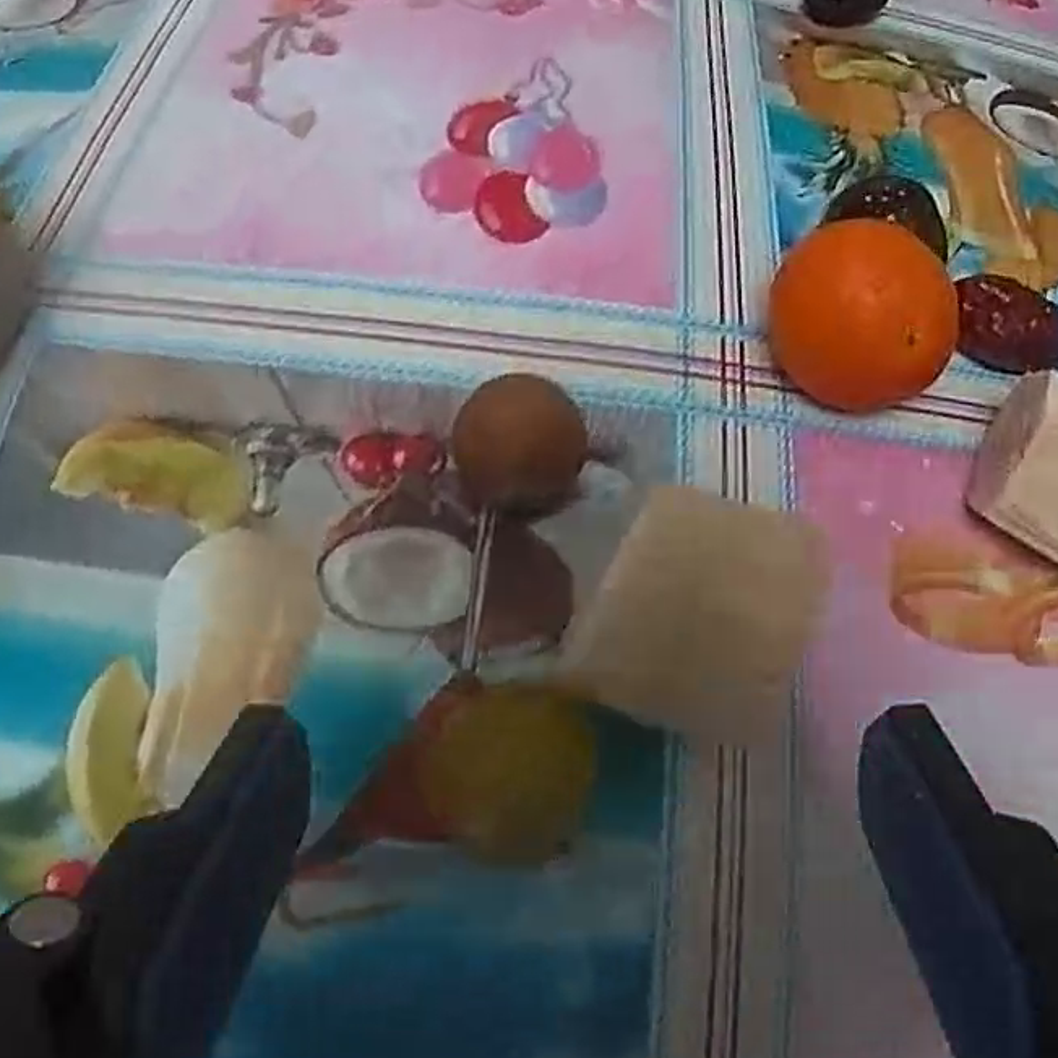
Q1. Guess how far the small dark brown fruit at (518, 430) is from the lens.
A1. 15.3 cm

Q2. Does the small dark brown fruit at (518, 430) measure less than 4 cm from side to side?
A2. Yes

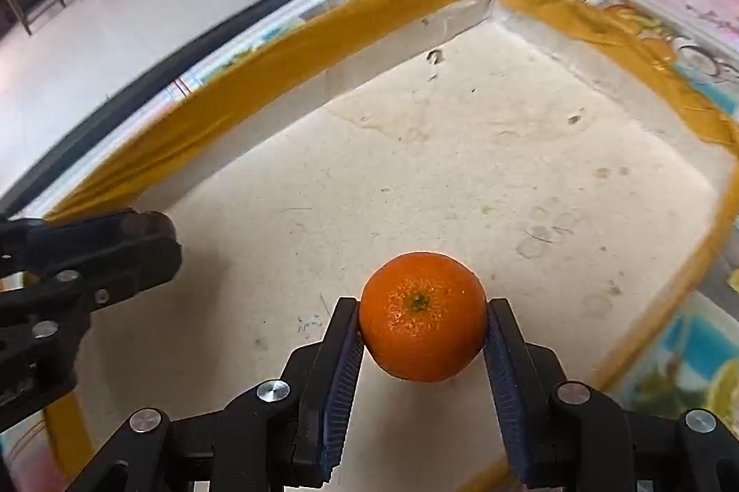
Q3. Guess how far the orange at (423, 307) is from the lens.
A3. 10.2 cm

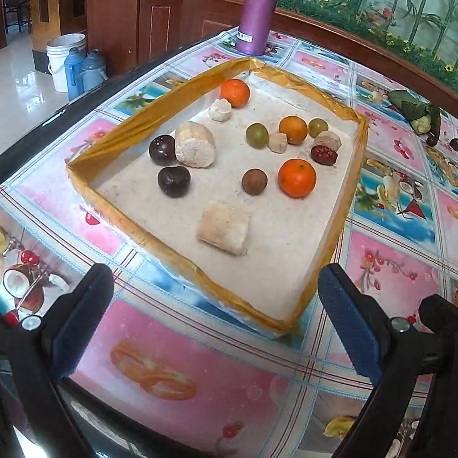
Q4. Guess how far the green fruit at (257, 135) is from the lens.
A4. 27.9 cm

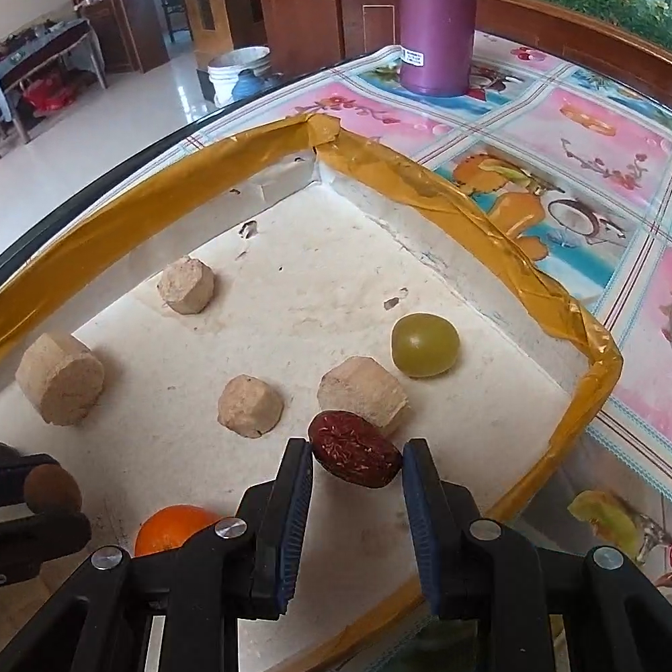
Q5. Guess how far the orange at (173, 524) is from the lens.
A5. 10.7 cm

